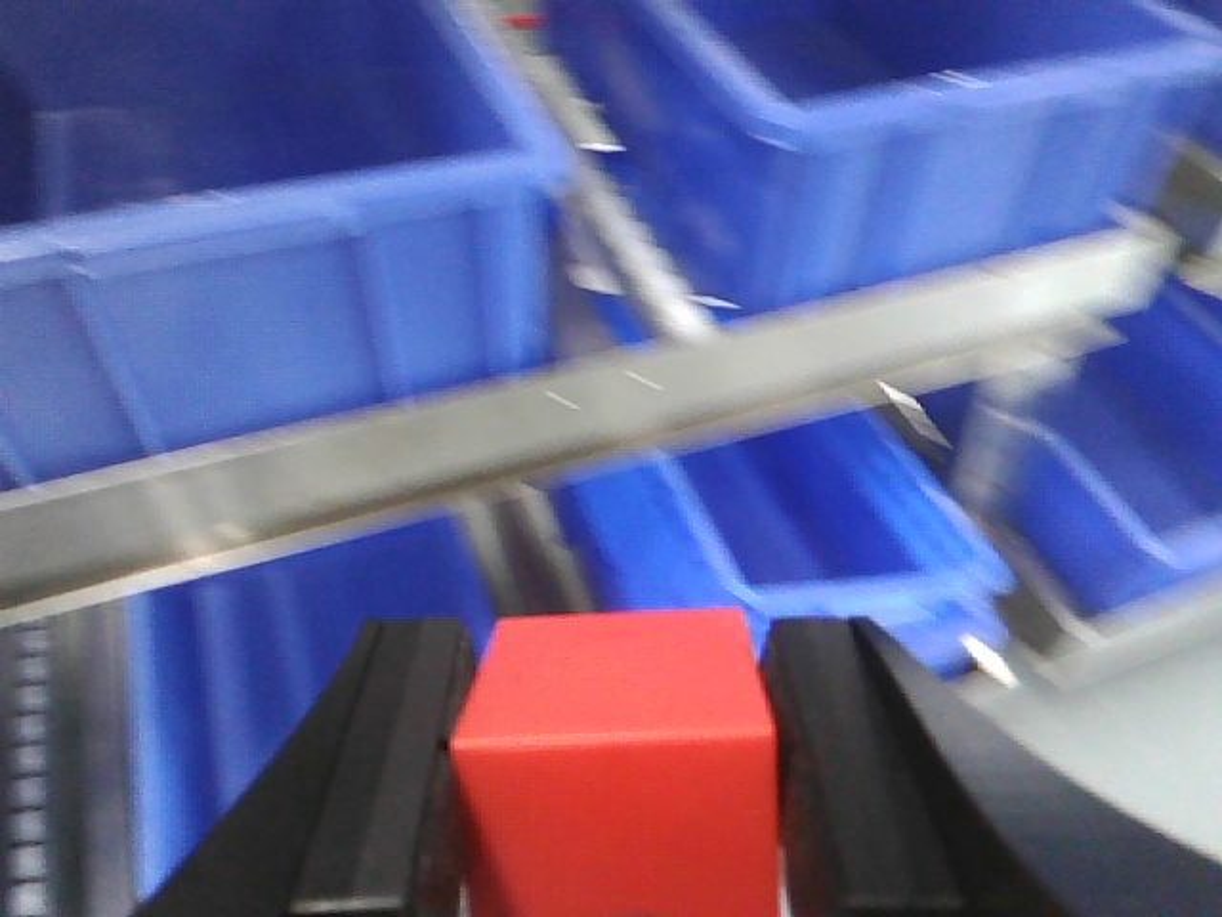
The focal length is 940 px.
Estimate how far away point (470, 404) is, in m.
0.616
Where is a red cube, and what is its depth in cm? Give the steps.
Pixel: (613, 746)
Endpoints: (455, 763), (776, 763)
Apparent span = 776 − 455 = 321 px
Real span ≈ 3.3 cm
Distance from the camera = focal length × real span ÷ apparent span = 940 × 3.3 ÷ 321 = 9.7 cm
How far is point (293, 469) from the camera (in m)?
0.588
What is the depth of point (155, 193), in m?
0.772
